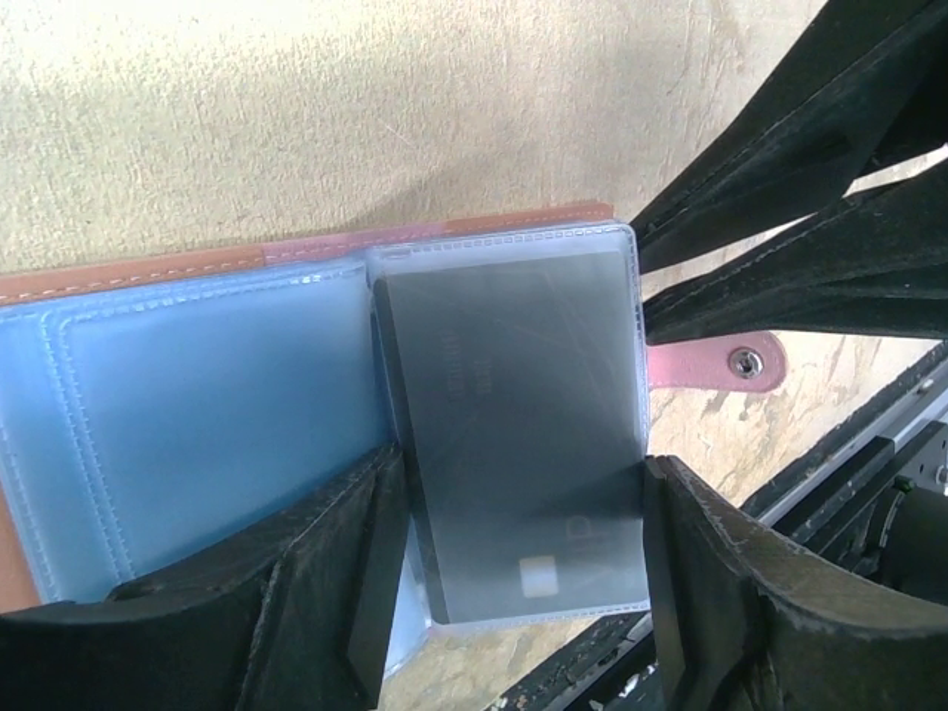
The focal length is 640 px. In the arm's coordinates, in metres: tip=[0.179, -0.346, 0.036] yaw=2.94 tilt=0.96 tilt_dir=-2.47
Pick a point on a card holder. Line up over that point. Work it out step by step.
Card holder: at (178, 399)
Spot straight below the gripper: (527, 464)
Gap right in the picture ≈ -0.067 m
Gap up in the picture ≈ 0.022 m
Picture right, in the arm's axes = (cos(yaw), sin(yaw)) = (cos(2.94), sin(2.94)) = (-0.980, 0.200)
Picture up, in the arm's axes = (-sin(yaw), cos(yaw)) = (-0.200, -0.980)
Move = gap right × picture right + gap up × picture up = -0.067 × (-0.980, 0.200) + 0.022 × (-0.200, -0.980) = (0.061, -0.035) m
Target = tip + move = (0.179, -0.346) + (0.061, -0.035) = (0.240, -0.381) m
Distance to move = √(0.061² + (-0.035)²) = 0.070 m
Lined up before moving (within 0.02 m)? 0.070 ≥ 0.02, so no
